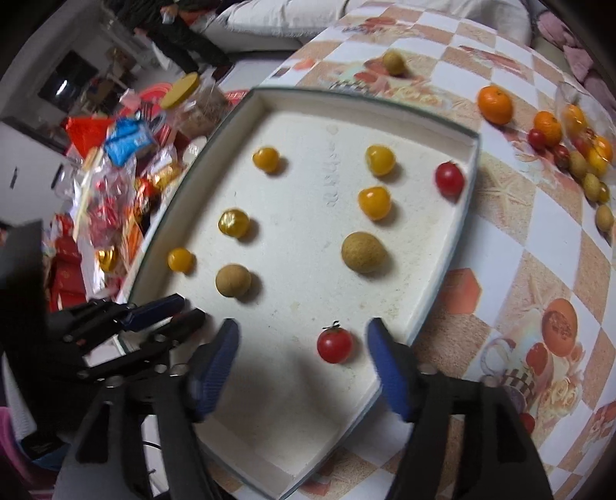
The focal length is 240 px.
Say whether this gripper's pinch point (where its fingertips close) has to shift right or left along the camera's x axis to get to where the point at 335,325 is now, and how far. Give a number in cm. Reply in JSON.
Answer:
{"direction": "right", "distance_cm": 2.0}

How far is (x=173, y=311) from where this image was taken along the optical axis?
0.177 m

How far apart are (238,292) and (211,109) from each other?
46.3 cm

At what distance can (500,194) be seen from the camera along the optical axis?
0.419 ft

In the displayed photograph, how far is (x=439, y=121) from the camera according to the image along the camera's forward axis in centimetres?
12.3

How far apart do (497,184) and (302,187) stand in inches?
6.27

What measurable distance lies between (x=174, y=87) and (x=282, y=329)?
1.831ft

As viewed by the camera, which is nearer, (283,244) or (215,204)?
(283,244)

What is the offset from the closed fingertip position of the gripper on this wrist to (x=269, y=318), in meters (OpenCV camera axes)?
(-0.024, 0.003, 0.033)

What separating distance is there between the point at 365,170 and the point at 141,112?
78.4 centimetres

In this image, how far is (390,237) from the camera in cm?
14.8

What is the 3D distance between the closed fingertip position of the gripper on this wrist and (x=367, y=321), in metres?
0.041

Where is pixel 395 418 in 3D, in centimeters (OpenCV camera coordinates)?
(6.3, 10.4, 12.5)

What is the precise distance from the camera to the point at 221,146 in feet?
0.649

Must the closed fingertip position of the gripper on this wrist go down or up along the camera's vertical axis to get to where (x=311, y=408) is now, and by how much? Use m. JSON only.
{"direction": "down", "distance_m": 0.063}

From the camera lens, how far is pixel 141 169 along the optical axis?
47.0 cm

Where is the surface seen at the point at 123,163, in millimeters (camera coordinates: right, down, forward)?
(-438, -243, 420)

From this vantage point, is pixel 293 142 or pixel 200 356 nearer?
pixel 200 356

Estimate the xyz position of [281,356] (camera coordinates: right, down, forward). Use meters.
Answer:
(-0.015, 0.065, 0.154)

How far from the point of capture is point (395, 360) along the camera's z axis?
0.270 feet

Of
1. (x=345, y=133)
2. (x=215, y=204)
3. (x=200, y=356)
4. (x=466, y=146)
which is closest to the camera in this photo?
(x=200, y=356)

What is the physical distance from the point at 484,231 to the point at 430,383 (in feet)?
0.399

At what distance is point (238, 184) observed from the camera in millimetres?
199

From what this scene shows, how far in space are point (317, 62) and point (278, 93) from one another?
4.18 inches

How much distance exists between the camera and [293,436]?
5.47 inches

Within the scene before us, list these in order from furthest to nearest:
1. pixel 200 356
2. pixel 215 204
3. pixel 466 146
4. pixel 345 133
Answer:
pixel 215 204, pixel 345 133, pixel 466 146, pixel 200 356

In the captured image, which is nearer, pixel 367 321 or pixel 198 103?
pixel 367 321
